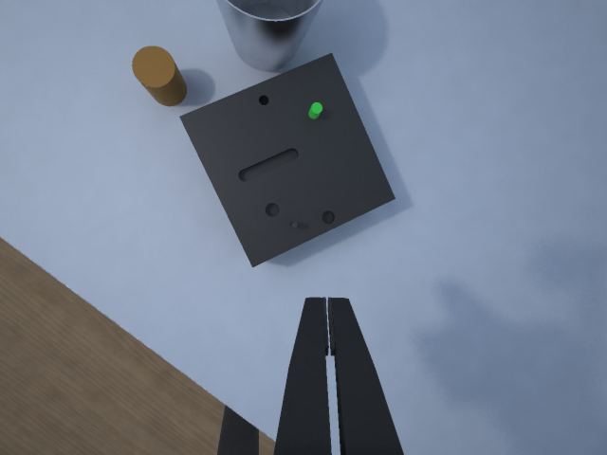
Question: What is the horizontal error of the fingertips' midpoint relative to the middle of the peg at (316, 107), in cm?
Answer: about 12.9 cm

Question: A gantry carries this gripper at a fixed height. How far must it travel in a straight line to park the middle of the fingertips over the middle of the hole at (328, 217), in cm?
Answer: about 5.0 cm

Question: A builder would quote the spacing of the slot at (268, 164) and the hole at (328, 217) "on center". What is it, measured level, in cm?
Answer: about 7.1 cm

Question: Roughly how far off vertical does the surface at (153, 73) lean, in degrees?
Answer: about 90°

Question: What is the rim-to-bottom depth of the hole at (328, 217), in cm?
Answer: about 0.8 cm

